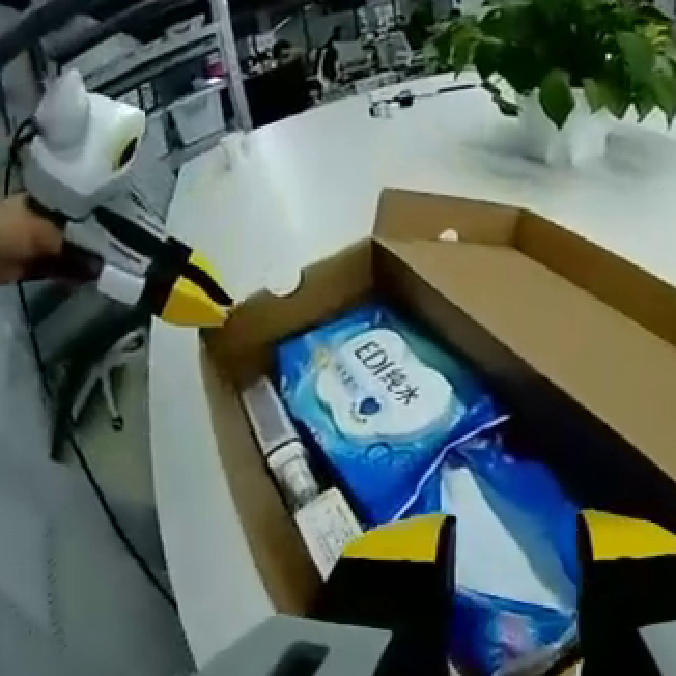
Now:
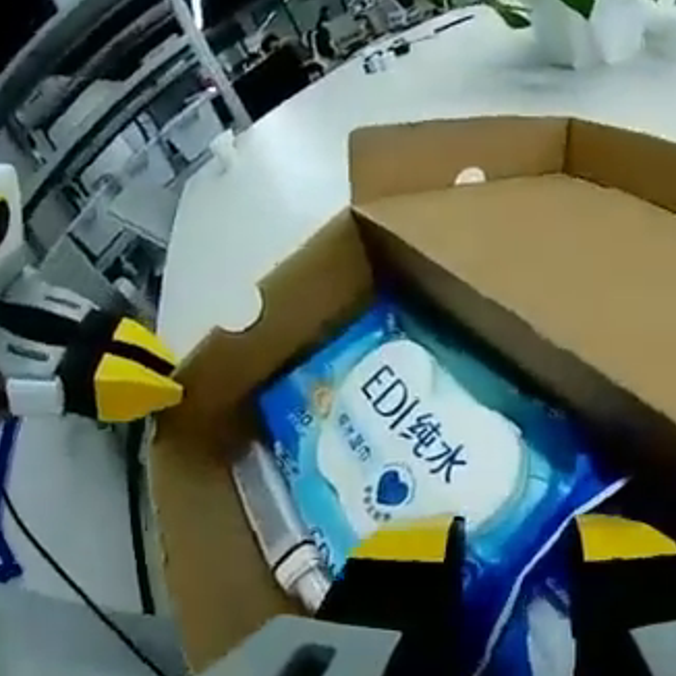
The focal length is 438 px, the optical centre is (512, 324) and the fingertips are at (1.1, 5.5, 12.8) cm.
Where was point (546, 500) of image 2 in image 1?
[462, 418]
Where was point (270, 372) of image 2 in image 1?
[286, 333]
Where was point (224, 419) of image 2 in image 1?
[249, 355]
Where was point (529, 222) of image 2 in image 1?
[482, 273]
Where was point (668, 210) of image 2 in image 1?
[572, 282]
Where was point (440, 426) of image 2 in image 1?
[406, 376]
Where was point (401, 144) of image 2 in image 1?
[414, 205]
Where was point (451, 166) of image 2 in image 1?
[439, 227]
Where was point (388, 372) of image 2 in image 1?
[374, 345]
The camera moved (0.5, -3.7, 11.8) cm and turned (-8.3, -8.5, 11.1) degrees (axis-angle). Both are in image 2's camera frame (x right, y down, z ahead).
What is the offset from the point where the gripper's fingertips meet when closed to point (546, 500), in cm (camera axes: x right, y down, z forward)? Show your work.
In image 1: (462, 418)
Lens distortion: small
With the camera's turn undone = (462, 418) rotated by (8.3, 8.5, -11.1) degrees = (540, 355)
Shift in y = 355 − 500 = -145 px
Pixels from centre = 355 − 324 = 31 px
Depth = (focal length × move down − pixels from centre × move ahead) ÷ shift = (438 × (-3.7) − 31 × 11.8) ÷ (-145) = (-1620.6 − 365.8) ÷ (-145) = -1986.4 ÷ (-145) = 13.7 cm
Right of the camera ≈ 1.2 cm
Down from the camera ≈ 5.9 cm
Offset = (right, down, depth) − fingertips = (1.2, 5.9, 13.7) − (1.1, 5.5, 12.8) = (0.1, 0.4, 0.9) cm
Between the fingers? maybe
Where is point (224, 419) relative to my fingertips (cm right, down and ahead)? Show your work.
In image 1: (249, 355)
Lens distortion: too large to triangulate
Depth by eye ≈ 19.5 cm
Right of the camera ≈ -15.5 cm
Down from the camera ≈ 5.1 cm
Offset = (right, down, depth) − fingertips = (-15.5, 5.1, 19.5) − (1.1, 5.5, 12.8) = (-16.6, -0.4, 6.7) cm
Between the fingers? no
